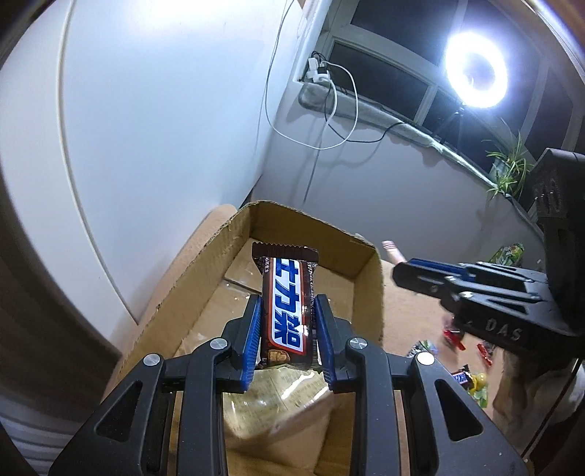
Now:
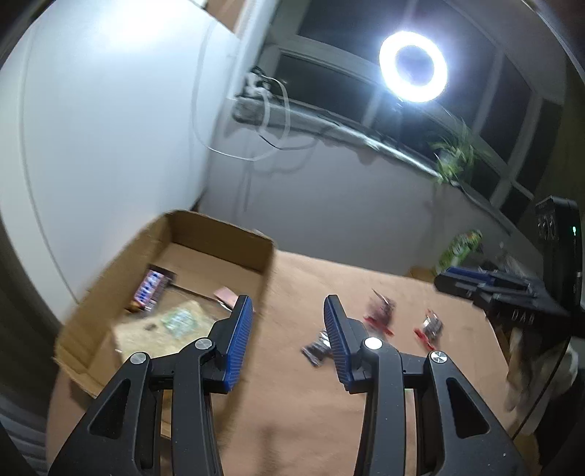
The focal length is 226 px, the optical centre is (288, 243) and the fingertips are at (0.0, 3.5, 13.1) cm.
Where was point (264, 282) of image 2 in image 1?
[361, 292]
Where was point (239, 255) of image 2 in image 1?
[332, 259]
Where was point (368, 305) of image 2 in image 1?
[443, 317]
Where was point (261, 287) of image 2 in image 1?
[354, 297]
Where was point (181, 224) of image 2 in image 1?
[264, 217]
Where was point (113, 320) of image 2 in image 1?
[187, 339]
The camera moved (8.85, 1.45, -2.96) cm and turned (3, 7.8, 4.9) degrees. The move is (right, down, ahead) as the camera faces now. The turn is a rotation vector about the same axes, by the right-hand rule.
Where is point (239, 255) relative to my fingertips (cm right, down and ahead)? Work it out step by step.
In image 1: (332, 259)
Lens distortion: small
With the camera's turn undone = (332, 259) rotated by (-3, -7.8, -4.9) degrees = (303, 268)
Parallax in x = 303 - 239 = 64 px
Pixels from centre = 303 - 288 = 15 px
Depth = (focal length × move right - pixels from centre × move ahead) / parallax = (226 × 8.85 - 15 × (-2.96)) / 64 = (2000.1 - (-44.4)) / 64 = 2044.5 / 64 = 31.9 cm
Right of the camera = (x - centre x) × depth / focal length = (239 - 288) × 31.9 / 226 = -6.9 cm
Down from the camera = (y - centre y) × depth / focal length = (255 - 243) × 31.9 / 226 = 1.7 cm
From the fingertips = (right, down, depth) - fingertips = (-6.9, 1.7, 31.9) - (0.0, 3.5, 13.1) = (-6.9, -1.8, 18.8) cm
If I closed now, would that point be between the fingertips? no
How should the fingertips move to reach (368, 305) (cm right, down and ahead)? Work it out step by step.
In image 1: (443, 317)
Lens distortion: too large to triangulate
Estimated depth ≈ 34.6 cm
Right of the camera ≈ 13.1 cm
Down from the camera ≈ 10.2 cm
From the fingertips = (right, down, depth) - fingertips = (13.1, 10.2, 34.6) - (0.0, 3.5, 13.1) = (13.1, 6.7, 21.5) cm
If I closed now, would that point be between the fingertips? no
